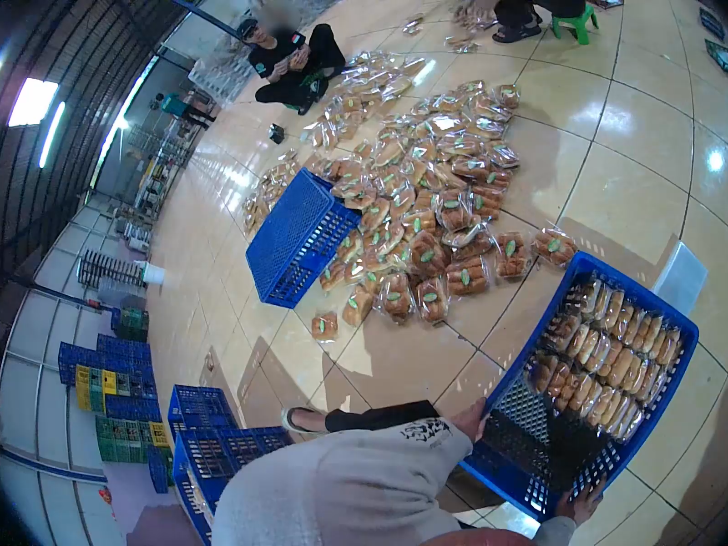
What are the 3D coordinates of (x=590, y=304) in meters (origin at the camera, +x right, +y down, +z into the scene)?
(0.520, 0.073, 0.484)

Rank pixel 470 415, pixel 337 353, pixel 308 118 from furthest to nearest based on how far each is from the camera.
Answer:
pixel 308 118
pixel 337 353
pixel 470 415

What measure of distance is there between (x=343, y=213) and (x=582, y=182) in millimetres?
915

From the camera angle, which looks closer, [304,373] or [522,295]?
[522,295]

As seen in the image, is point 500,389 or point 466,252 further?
point 466,252

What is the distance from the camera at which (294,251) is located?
1.159 m

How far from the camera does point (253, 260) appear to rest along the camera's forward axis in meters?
1.341

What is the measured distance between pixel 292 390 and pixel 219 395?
0.838m

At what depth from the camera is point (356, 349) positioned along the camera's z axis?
103.7 cm

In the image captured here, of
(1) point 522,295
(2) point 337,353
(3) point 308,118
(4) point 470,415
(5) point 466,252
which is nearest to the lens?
(4) point 470,415

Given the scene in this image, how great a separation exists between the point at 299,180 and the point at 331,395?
982 mm

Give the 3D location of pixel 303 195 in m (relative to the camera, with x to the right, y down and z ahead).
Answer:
(-0.264, -0.335, 1.169)

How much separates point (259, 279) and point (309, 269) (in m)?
0.268

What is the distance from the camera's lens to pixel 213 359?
1.931 metres

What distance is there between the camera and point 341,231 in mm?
1187

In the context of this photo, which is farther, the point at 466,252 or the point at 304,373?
the point at 304,373

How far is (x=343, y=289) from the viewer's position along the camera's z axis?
1.125 m

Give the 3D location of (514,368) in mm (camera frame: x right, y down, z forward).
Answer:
(335, 214, 532)

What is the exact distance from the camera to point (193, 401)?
4.986 feet

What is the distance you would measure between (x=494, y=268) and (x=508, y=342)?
0.220m

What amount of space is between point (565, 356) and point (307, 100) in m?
2.319

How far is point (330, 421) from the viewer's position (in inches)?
32.14

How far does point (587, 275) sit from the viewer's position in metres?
0.522
